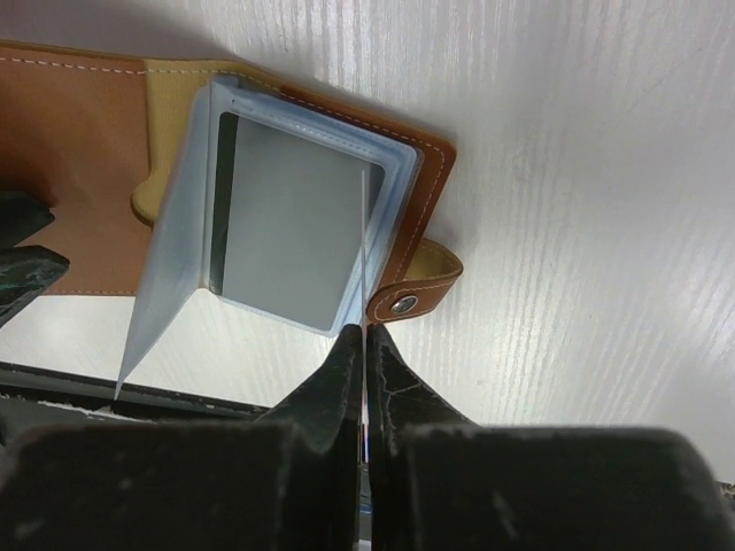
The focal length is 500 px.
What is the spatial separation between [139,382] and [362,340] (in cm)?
23.2

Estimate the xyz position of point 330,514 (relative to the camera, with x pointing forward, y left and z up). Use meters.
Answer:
(0.056, 0.004, -0.027)

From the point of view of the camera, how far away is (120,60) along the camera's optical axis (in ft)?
0.453

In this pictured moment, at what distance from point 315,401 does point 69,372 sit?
0.297 meters

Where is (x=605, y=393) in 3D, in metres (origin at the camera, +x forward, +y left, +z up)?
(0.217, -0.105, -0.052)

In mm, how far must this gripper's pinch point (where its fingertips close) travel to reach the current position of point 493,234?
61

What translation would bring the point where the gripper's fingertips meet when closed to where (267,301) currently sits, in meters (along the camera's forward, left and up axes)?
(0.053, 0.040, 0.007)

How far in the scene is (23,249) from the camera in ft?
0.480

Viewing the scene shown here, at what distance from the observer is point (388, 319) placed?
0.166 metres

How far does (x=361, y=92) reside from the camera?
0.152m

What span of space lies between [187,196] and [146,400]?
0.674 feet

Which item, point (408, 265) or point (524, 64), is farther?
point (408, 265)

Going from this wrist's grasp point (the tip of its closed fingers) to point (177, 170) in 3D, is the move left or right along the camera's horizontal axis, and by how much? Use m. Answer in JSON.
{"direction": "left", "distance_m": 0.059}

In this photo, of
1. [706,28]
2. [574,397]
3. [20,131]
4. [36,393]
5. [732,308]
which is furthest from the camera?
[36,393]

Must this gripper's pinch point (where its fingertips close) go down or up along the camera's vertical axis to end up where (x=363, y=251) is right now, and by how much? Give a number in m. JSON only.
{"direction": "up", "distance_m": 0.025}

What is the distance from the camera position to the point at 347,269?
0.591 feet

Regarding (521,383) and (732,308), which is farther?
(521,383)

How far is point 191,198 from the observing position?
0.167 m

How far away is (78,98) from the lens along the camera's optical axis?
0.470 ft

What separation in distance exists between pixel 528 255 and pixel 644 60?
0.232 feet

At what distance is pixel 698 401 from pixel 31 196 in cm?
26.6

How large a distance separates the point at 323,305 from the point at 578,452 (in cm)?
16.7

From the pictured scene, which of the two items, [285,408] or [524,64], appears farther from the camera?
[524,64]

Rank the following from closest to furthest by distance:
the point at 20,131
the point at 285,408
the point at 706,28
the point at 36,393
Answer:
1. the point at 285,408
2. the point at 706,28
3. the point at 20,131
4. the point at 36,393

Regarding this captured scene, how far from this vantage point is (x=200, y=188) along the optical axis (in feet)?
0.554

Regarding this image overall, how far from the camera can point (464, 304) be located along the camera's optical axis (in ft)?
0.659

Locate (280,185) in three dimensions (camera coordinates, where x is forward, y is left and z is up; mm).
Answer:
(164, 29, 30)
